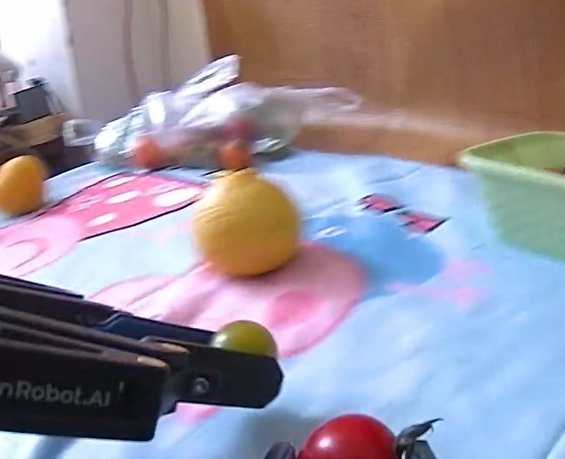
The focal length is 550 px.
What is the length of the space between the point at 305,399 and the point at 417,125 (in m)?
0.41

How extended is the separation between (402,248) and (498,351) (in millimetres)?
120

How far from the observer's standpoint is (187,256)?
1.195 feet

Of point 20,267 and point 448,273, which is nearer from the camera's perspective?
point 448,273

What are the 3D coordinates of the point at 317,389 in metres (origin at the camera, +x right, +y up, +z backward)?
(0.013, -0.064, -0.216)

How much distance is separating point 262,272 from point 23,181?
0.35 m

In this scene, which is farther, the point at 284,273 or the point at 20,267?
the point at 20,267

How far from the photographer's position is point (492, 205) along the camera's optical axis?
0.32 meters

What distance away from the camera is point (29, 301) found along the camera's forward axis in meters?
0.17

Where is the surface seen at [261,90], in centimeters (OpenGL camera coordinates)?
(-2.4, 14.9, -58.4)

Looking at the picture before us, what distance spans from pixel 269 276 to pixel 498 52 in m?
0.32

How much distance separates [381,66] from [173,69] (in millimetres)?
409

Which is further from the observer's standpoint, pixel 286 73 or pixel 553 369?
pixel 286 73

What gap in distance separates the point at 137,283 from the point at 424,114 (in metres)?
0.36

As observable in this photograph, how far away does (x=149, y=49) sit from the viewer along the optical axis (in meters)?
0.87

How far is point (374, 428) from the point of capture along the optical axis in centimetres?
12.6

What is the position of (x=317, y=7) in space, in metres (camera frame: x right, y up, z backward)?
(0.034, 0.261, -0.615)

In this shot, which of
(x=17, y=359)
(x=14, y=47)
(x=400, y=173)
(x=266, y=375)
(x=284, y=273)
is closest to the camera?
(x=17, y=359)

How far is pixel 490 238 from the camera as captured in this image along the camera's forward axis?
333mm

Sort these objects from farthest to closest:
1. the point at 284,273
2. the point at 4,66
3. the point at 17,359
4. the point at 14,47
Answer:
the point at 14,47
the point at 4,66
the point at 284,273
the point at 17,359

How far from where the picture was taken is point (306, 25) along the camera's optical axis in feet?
2.10

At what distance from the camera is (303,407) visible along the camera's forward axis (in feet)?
0.68

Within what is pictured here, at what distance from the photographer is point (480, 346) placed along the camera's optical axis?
22.7 centimetres
